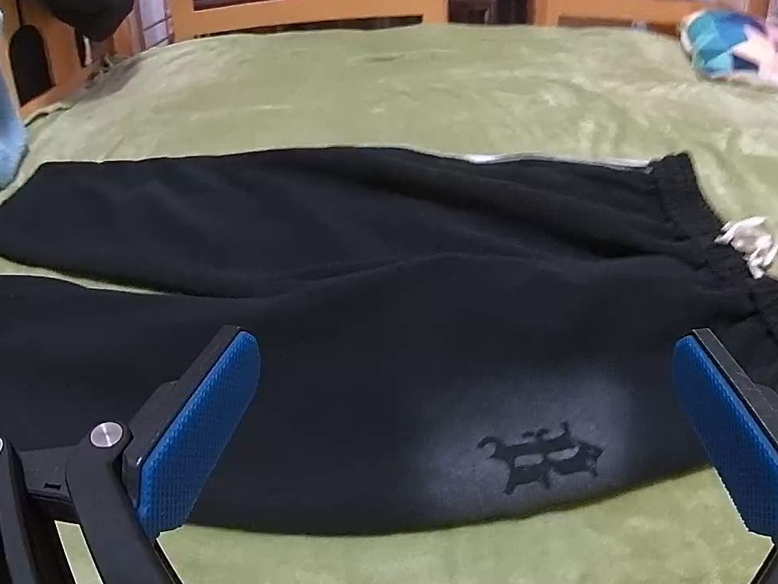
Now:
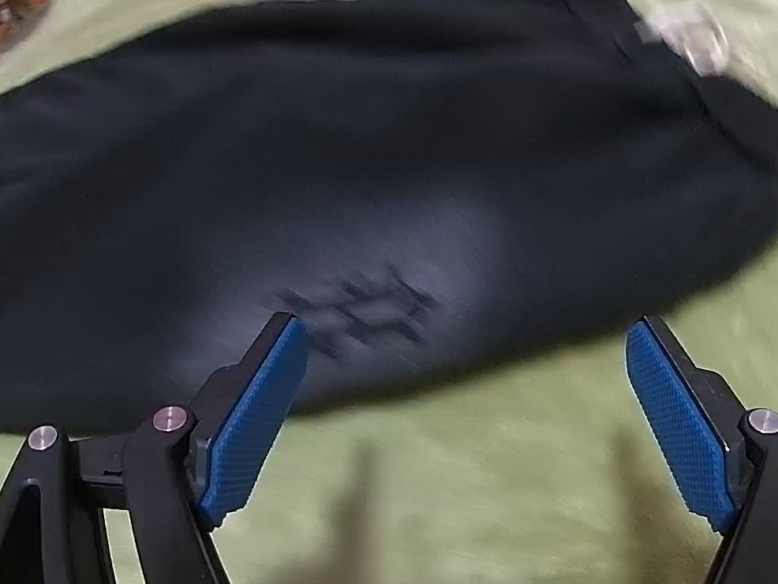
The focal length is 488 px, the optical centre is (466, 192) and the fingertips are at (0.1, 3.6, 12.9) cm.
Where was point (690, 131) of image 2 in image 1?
[746, 327]
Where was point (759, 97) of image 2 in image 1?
out of view
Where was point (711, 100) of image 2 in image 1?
[761, 301]
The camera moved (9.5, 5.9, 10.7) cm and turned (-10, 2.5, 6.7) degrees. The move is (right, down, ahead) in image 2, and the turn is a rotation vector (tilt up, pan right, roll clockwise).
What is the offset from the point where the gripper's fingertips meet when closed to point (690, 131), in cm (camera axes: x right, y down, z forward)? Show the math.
Match in image 1: (746, 327)
Lens distortion: too large to triangulate
Depth by eye ≈ 25.8 cm
Right of the camera ≈ 12.9 cm
Down from the camera ≈ -3.5 cm
From the fingertips = (right, down, depth) - fingertips = (12.9, -3.5, 25.8) - (0.1, 3.6, 12.9) = (12.8, -7.1, 12.9) cm
Between the fingers? no
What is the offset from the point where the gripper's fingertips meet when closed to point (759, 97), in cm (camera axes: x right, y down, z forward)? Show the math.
Match in image 1: out of view, so can't triangulate
Depth by eye ≈ 26.3 cm
Right of the camera ≈ 18.5 cm
Down from the camera ≈ -6.0 cm
From the fingertips = (right, down, depth) - fingertips = (18.5, -6.0, 26.3) - (0.1, 3.6, 12.9) = (18.4, -9.6, 13.4) cm
Between the fingers? no
